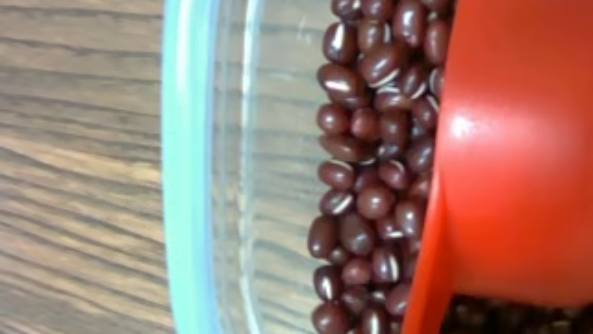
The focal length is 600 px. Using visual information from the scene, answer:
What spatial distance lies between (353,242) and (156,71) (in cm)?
8.7

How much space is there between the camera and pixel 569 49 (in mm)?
81

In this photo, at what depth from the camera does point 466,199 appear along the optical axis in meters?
0.086

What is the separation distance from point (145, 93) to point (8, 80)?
48mm

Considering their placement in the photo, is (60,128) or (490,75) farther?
(60,128)

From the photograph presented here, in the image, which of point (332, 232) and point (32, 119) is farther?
point (32, 119)

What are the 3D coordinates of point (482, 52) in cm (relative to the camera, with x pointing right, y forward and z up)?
(2.7, 8.5, 1.7)

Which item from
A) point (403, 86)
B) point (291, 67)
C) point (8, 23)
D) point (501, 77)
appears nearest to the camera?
point (501, 77)

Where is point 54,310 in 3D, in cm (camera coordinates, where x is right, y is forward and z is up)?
(-8.0, 21.7, -4.9)

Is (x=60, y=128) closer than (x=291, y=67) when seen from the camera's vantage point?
No

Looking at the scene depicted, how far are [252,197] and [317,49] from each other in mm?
46

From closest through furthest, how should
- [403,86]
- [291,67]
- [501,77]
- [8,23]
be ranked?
[501,77] < [403,86] < [291,67] < [8,23]

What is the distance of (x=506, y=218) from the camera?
8.4cm

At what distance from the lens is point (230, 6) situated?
0.162m

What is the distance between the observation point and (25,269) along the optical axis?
8.59 inches

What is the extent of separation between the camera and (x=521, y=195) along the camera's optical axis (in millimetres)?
83

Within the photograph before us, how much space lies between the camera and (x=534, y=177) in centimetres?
8.2

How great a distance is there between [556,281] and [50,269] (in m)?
0.174

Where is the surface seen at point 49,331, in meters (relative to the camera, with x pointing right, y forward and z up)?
(-0.083, 0.220, -0.057)

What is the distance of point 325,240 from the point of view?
0.403ft

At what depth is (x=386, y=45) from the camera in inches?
4.54

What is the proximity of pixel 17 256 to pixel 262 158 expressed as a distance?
0.101 metres
